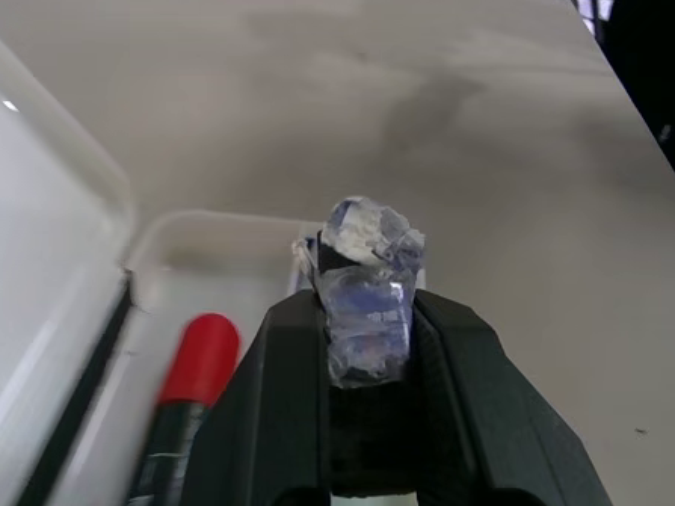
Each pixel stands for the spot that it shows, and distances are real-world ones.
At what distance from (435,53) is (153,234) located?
8.50 inches

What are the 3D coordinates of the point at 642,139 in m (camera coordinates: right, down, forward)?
(0.144, -0.054, 0.285)

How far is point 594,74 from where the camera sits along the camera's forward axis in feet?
1.101

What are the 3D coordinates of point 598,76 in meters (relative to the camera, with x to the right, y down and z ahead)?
(0.145, -0.099, 0.337)

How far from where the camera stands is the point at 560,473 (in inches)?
2.43

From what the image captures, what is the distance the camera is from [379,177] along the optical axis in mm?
242

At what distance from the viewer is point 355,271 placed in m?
0.084

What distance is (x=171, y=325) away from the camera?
174 millimetres

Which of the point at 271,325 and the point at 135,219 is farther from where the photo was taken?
the point at 135,219

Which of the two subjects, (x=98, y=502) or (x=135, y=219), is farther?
(x=135, y=219)

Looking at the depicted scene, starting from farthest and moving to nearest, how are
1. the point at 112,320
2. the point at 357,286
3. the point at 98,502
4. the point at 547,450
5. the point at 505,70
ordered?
1. the point at 505,70
2. the point at 112,320
3. the point at 98,502
4. the point at 357,286
5. the point at 547,450

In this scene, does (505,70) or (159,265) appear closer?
(159,265)

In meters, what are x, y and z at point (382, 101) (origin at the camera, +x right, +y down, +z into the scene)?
(0.022, -0.073, 0.291)

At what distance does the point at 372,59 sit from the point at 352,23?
50 mm

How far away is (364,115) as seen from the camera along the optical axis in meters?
0.280

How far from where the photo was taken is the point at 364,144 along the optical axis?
0.261 metres

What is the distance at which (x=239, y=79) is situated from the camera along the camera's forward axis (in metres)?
0.297

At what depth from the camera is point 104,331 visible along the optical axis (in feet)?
0.550

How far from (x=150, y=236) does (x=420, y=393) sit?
13.1 cm

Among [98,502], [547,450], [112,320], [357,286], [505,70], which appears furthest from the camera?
[505,70]

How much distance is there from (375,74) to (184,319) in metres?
0.189

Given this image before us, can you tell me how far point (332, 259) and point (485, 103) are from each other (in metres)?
0.236

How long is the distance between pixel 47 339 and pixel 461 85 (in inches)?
9.28
